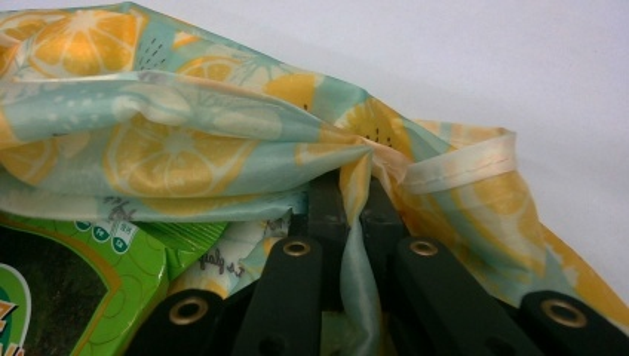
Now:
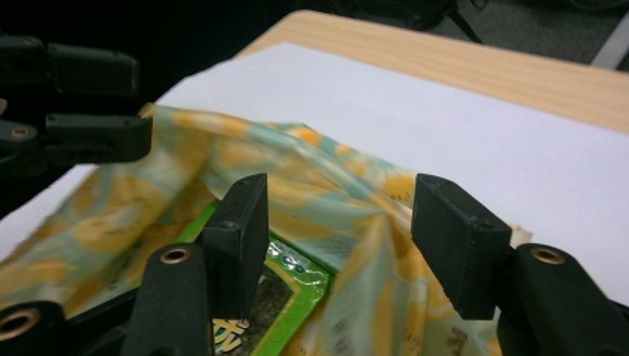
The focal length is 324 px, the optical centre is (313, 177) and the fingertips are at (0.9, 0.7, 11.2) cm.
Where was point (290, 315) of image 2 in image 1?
[98, 336]
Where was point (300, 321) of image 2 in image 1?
[118, 341]
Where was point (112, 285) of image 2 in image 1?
out of view
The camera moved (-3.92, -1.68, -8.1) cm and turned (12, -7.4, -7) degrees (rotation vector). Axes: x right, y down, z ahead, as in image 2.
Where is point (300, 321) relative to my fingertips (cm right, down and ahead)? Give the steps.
Same point in image 1: (118, 341)
Lens distortion: small
Without the rotation = (118, 341) rotated by (-12, 7.4, 7) degrees = (128, 395)
Disparity in x = 128 - 300 = -172 px
Pixels from centre = 128 - 313 = -185 px
Depth = (focal length × move right - pixels from centre × move ahead) / disparity = (324 × (-3.92) - (-185) × (-8.1)) / (-172) = (-1270.08 - 1498.5) / (-172) = -2768.58 / (-172) = 16.1 cm
Right of the camera = (x - centre x) × depth / focal length = (300 - 313) × 16.1 / 324 = -0.6 cm
Down from the camera = (y - centre y) × depth / focal length = (321 - 177) × 16.1 / 324 = 7.2 cm
Offset = (right, down, depth) - fingertips = (-0.6, 7.2, 16.1) - (0.9, 0.7, 11.2) = (-1.5, 6.5, 4.9) cm
Between the fingers? no
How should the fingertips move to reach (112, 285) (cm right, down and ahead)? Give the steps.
Same point in image 1: out of view, so can't triangulate
Depth by eye ≈ 20.5 cm
Right of the camera ≈ -12.9 cm
Down from the camera ≈ 6.9 cm
Offset = (right, down, depth) - fingertips = (-12.9, 6.9, 20.5) - (0.9, 0.7, 11.2) = (-13.8, 6.2, 9.3) cm
Between the fingers? no
